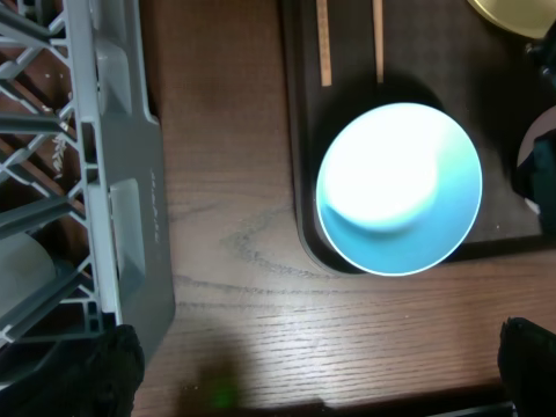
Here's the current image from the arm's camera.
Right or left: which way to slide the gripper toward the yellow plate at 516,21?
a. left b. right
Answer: b
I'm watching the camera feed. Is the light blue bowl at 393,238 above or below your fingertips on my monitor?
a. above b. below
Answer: a
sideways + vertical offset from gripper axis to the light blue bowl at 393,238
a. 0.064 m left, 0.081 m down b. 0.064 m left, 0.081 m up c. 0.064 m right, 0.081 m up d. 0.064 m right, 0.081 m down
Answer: d
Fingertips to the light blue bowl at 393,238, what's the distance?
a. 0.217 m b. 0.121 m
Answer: a
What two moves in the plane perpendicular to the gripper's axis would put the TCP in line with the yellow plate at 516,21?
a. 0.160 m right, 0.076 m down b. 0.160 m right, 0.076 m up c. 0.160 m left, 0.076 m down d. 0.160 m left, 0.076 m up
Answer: b
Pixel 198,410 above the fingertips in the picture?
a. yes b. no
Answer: b
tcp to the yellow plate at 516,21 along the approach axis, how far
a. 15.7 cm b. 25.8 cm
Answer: b
